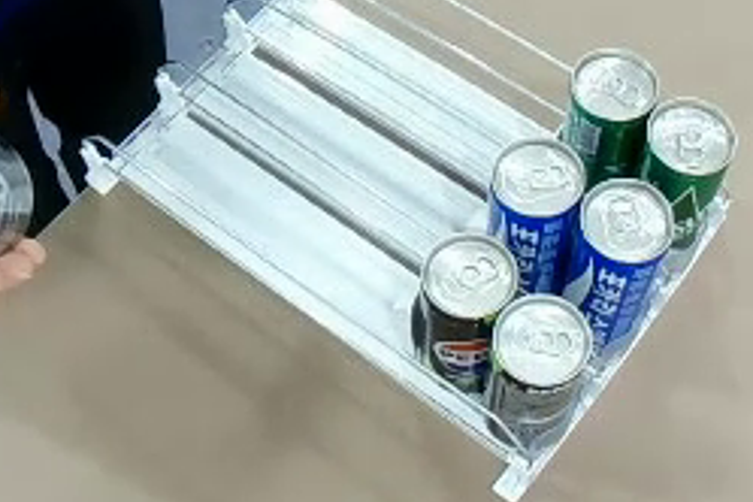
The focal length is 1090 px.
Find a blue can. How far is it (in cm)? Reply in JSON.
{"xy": [539, 170], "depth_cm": 58.2}
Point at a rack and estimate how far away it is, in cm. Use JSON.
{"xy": [331, 140], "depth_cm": 76.7}
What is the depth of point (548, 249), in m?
0.598
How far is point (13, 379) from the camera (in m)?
0.713
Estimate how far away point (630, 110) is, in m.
0.593
